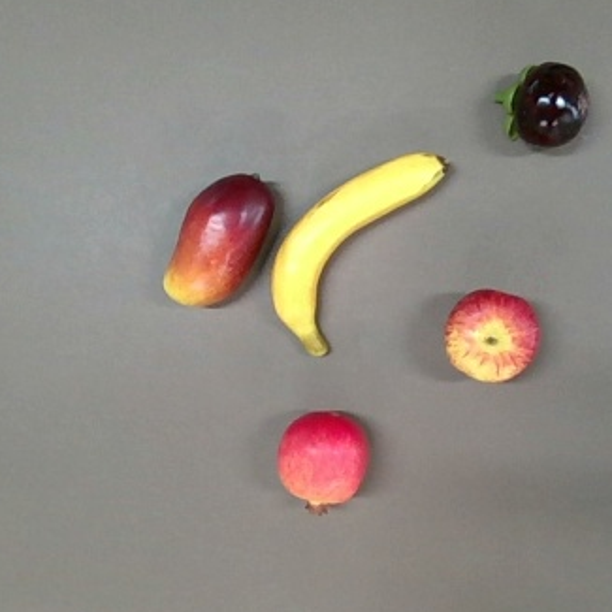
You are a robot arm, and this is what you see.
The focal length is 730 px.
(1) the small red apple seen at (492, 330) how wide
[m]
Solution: 0.070 meters
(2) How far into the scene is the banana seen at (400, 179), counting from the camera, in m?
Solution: 0.579 meters
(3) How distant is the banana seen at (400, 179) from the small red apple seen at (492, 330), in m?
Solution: 0.141 meters
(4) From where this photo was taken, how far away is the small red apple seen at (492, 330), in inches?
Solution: 22.1 inches
